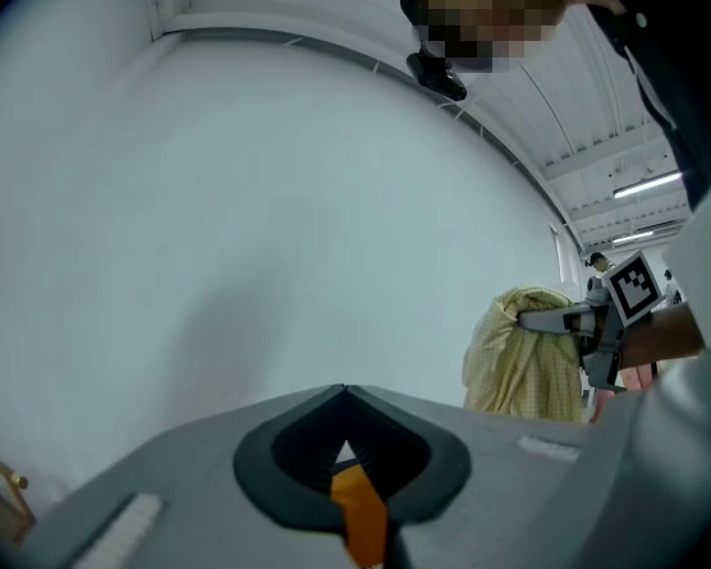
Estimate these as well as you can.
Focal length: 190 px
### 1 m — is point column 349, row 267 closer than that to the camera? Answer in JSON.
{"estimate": true}

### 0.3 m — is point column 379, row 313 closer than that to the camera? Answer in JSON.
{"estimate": false}

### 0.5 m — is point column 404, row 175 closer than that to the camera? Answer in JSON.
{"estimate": false}

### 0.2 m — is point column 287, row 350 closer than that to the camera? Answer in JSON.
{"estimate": false}

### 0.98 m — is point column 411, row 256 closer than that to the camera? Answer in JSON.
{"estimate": true}

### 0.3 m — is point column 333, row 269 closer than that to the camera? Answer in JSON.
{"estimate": false}

